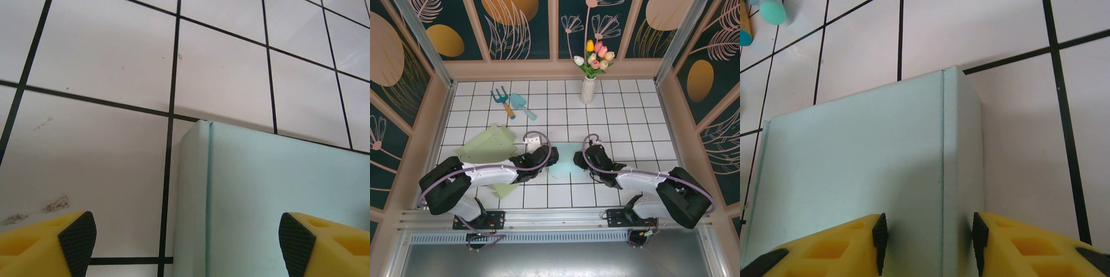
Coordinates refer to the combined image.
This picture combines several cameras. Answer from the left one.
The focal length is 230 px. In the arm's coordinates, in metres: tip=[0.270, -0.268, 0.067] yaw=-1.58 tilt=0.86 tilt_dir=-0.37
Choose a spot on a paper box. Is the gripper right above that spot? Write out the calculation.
Paper box: pixel (271, 196)
Spot straight below the gripper: (150, 221)
Gap right in the image: about 0.065 m
Gap up in the image: about 0.014 m
Image right, in the arm's axes = (cos(yaw), sin(yaw)) = (cos(-1.58), sin(-1.58)) = (-0.009, -1.000)
Image up, in the arm's axes = (-sin(yaw), cos(yaw)) = (1.000, -0.009)
Move = gap right * image right + gap up * image up = 0.065 * (-0.009, -1.000) + 0.014 * (1.000, -0.009) = (0.013, -0.065) m
New position = tip + move = (0.270, -0.268) + (0.013, -0.065) = (0.283, -0.333) m
Distance to move = sqrt(0.013^2 + (-0.065)^2) = 0.066 m
Lined up (within 0.02 m)? 0.066 >= 0.02, so no
